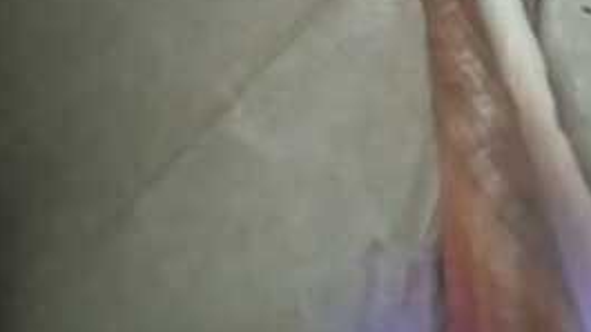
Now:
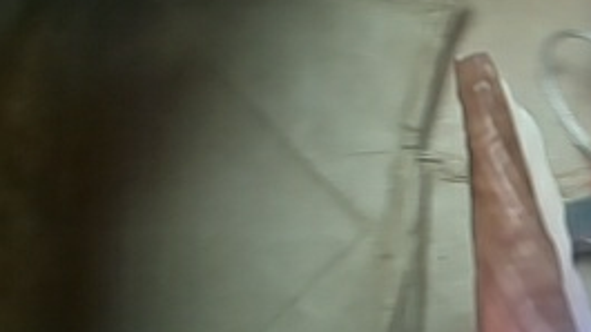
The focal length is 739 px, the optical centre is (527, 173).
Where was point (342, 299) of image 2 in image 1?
[330, 112]
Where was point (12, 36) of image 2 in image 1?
out of view
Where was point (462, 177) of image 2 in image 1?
out of view
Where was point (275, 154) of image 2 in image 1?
out of view
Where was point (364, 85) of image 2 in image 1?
out of view
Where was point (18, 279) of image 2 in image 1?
out of view
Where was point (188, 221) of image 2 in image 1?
out of view
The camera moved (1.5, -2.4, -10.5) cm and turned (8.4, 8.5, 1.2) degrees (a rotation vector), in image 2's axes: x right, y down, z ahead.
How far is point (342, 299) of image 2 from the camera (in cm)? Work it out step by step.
Match in image 1: (330, 112)
Lens distortion: small
With the camera's turn undone = (330, 112) rotated by (-8.4, -8.5, -1.2) degrees = (207, 226)
Disparity in x = 207 - 342 = -135 px
Pixels from centre = 207 - 527 = -320 px
Depth = (focal length * move right - pixels from centre * move ahead) / disparity = (739 * 1.5 - (-320) * (-10.5)) / (-135) = (1108.5 - 3360) / (-135) = -2251.5 / (-135) = 16.7 cm
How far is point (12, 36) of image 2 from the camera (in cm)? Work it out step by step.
Match in image 1: out of view, so can't triangulate
Depth ~ 15.9 cm
